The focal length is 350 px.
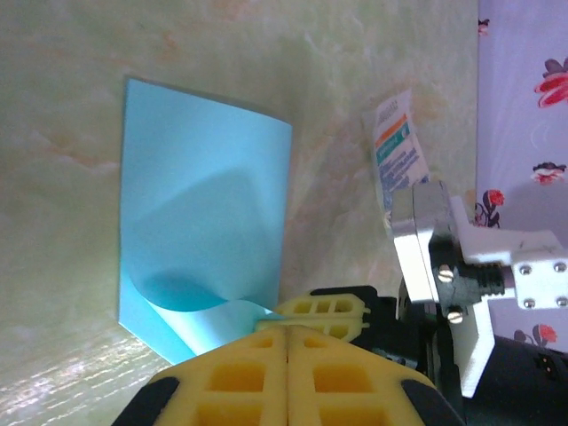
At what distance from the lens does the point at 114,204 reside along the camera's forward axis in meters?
0.14

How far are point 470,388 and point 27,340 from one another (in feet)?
0.57

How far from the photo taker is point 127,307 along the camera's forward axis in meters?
0.15

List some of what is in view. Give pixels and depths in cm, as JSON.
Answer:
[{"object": "small printed card", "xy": [399, 142], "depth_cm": 33.3}]

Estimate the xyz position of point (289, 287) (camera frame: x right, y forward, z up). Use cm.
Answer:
(0.4, 22.7, -4.9)

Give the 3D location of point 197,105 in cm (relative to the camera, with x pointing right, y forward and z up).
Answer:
(-4.2, 16.7, 5.2)

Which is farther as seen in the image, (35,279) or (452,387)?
(452,387)

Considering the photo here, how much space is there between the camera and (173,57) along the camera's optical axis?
157 mm

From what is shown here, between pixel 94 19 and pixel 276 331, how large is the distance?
0.13 metres

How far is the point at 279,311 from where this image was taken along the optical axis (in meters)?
0.20

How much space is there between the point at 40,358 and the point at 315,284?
0.545 feet

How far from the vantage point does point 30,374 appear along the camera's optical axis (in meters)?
0.12

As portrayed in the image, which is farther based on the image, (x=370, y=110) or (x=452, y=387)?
(x=370, y=110)

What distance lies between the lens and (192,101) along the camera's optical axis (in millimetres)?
165

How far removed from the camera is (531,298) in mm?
122

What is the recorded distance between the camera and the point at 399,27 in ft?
1.09

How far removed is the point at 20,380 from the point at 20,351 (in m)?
0.01

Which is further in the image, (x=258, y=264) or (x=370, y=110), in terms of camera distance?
(x=370, y=110)
